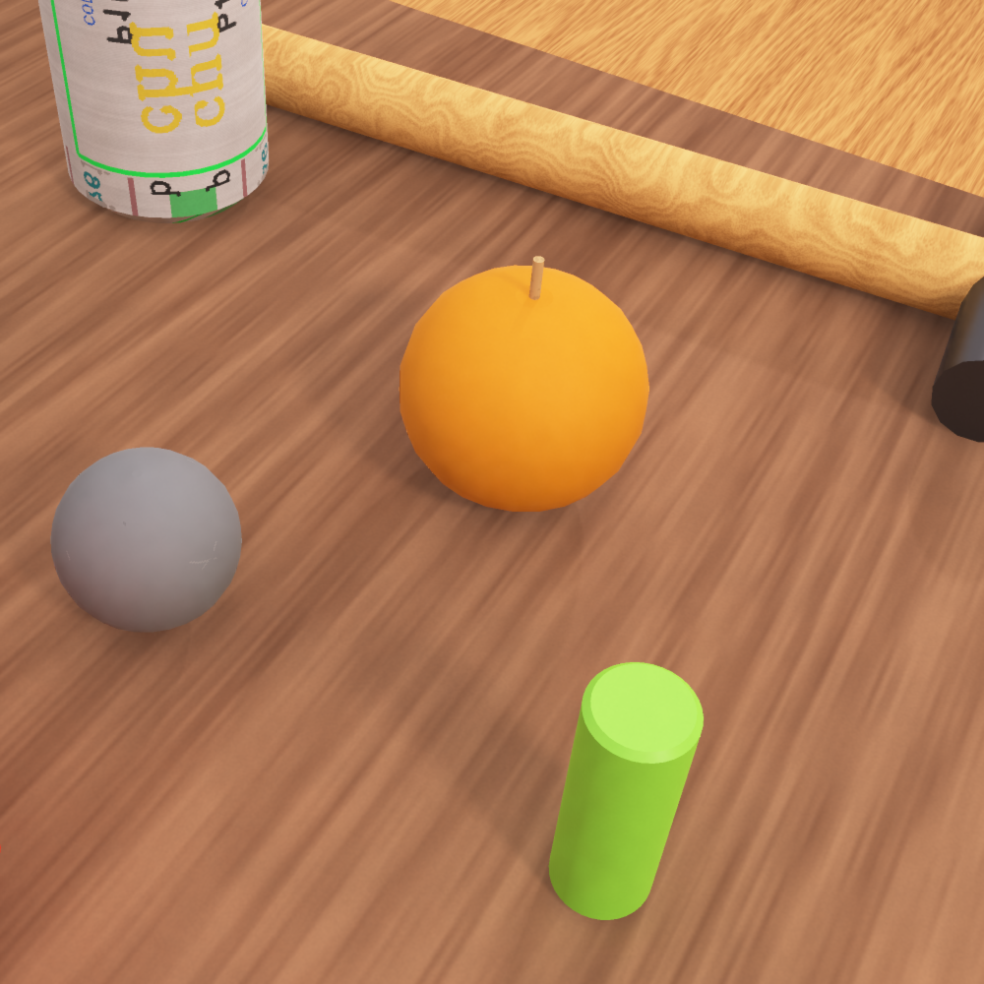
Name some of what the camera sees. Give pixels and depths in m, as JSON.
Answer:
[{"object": "ball", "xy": [146, 539], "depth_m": 0.266}]

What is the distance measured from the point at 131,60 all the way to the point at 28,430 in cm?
10.6

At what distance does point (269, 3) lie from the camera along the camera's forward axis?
1.672 feet

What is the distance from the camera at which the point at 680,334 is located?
1.255 feet

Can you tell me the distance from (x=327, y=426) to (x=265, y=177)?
0.393ft

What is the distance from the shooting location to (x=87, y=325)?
366 mm

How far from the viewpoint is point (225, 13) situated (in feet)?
1.185

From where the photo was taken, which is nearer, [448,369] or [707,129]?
[448,369]

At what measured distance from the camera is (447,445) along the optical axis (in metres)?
0.298

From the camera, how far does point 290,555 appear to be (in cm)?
31.2

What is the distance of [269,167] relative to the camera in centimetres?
42.8

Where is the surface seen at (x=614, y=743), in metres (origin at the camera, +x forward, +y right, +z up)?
(0.214, 0.020, -0.041)

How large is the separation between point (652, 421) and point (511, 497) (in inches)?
2.65

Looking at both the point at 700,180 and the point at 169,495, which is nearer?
the point at 169,495

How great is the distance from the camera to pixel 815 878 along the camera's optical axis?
26.2 cm

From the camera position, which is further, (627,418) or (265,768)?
(627,418)

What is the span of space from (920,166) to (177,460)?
1789mm

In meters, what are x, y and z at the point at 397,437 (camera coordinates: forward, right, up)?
(0.343, -0.025, 0.014)
